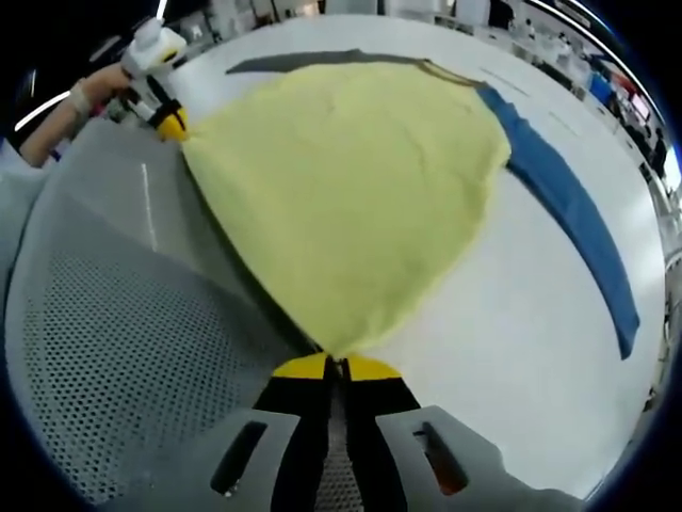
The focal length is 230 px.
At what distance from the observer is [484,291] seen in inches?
5.07

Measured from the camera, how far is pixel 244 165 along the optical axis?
7.88 inches

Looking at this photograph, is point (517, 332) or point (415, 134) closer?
point (517, 332)

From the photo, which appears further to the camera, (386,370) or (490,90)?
(490,90)

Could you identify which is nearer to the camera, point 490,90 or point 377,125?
point 377,125

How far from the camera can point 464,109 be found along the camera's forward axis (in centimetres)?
21.1

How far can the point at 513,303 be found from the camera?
12.2 cm

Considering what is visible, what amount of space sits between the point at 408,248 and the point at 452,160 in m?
0.104

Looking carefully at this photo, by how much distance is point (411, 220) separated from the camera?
0.509ft

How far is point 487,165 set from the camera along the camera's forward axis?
0.163m

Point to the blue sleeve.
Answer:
(577,213)

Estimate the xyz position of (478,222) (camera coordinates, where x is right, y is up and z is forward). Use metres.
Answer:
(0.105, 0.026, 0.144)

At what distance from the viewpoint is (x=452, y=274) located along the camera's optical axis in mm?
136

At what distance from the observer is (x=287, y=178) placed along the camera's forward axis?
185 mm

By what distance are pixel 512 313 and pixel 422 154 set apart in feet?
0.501

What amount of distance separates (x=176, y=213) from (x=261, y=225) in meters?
0.117

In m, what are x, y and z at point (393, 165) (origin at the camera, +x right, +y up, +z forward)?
(0.048, 0.077, 0.178)

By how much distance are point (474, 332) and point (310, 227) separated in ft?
0.441
